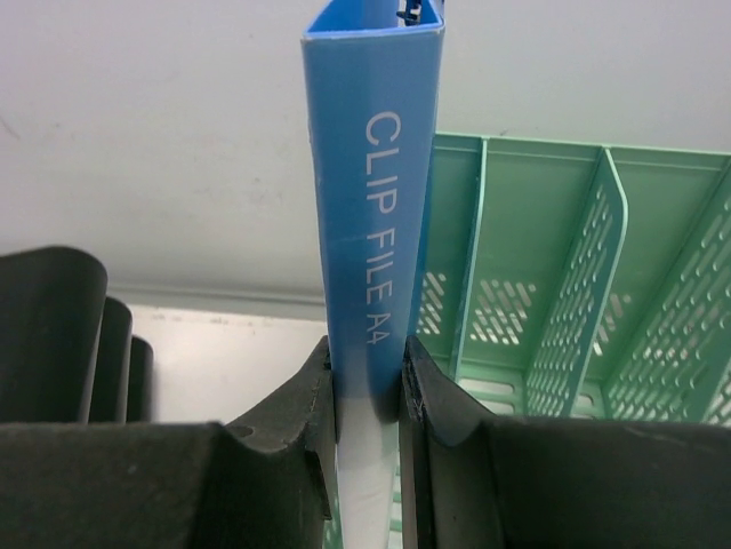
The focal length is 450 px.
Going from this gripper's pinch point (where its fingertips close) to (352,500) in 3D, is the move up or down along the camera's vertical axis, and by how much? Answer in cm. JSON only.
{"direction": "down", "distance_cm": 4.7}

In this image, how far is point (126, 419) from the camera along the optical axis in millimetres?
415

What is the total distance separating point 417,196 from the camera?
0.083 m

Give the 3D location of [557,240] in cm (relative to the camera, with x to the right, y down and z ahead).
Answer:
(14.5, -2.8, 34.7)

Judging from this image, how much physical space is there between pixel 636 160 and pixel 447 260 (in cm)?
15.3

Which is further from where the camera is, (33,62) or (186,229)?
(186,229)

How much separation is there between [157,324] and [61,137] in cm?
24.1

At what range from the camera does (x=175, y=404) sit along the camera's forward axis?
1.562 feet

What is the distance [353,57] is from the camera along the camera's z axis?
0.064m

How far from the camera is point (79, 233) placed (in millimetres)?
608

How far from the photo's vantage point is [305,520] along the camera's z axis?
0.081m

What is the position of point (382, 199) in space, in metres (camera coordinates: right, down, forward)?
(0.002, -0.014, 0.080)

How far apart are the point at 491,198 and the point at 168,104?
0.352 metres

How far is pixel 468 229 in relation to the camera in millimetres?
350

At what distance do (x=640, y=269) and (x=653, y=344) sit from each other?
75mm

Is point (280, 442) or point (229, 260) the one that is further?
point (229, 260)

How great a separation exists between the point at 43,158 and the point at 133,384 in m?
0.310

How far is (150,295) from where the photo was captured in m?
0.621

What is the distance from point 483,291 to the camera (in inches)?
15.55

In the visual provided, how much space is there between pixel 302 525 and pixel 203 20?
45.5 cm

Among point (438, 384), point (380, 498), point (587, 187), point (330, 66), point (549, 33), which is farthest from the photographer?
point (549, 33)

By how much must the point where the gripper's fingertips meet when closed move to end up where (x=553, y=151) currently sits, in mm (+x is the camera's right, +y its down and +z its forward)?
(125, -108, 153)

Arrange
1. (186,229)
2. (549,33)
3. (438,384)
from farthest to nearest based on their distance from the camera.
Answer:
1. (186,229)
2. (549,33)
3. (438,384)

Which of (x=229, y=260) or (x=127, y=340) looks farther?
(x=229, y=260)

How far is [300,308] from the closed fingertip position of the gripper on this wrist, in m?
0.456

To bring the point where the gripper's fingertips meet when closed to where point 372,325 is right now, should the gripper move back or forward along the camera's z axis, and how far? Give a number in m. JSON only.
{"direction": "back", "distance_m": 0.048}

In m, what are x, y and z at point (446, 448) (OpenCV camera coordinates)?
(0.010, 0.023, 0.060)
